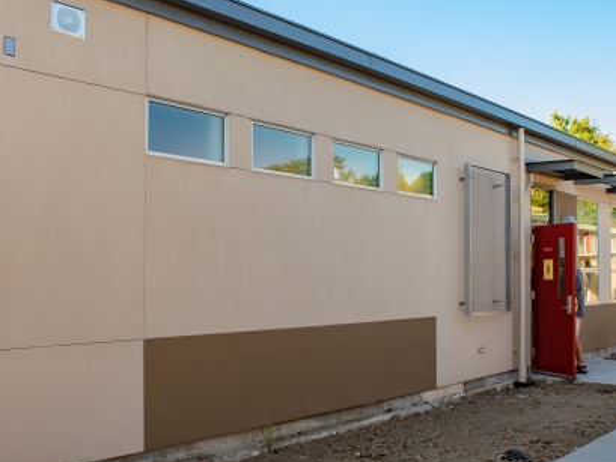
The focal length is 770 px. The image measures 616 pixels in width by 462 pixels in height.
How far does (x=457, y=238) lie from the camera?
1056 centimetres

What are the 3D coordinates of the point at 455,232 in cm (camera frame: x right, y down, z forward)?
(200, 2, 1052)

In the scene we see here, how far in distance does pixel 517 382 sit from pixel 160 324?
7269 millimetres

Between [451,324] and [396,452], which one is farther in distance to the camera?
[451,324]

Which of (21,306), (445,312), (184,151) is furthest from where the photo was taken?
(445,312)

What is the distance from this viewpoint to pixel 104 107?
5900 millimetres

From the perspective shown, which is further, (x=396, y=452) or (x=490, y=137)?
(x=490, y=137)

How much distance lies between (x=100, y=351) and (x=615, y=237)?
12645mm

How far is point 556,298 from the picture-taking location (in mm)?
11843

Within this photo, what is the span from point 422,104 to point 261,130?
320cm

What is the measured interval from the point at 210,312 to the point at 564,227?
22.3 feet

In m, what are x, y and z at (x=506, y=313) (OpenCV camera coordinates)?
(3.04, 1.27, 11.83)

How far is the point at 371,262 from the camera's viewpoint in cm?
885

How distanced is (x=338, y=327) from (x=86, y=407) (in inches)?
130

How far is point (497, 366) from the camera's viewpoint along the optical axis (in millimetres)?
11505

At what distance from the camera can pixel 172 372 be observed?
635 centimetres

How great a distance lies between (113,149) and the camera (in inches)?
234

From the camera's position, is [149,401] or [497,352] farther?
[497,352]

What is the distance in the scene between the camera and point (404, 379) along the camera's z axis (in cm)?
929

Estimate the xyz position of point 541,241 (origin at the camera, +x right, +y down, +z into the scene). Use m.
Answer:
(3.62, 0.17, 12.07)

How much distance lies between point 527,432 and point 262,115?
439cm

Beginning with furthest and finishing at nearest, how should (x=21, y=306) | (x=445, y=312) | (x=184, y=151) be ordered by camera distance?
1. (x=445, y=312)
2. (x=184, y=151)
3. (x=21, y=306)

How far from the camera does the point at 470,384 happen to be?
35.6 feet
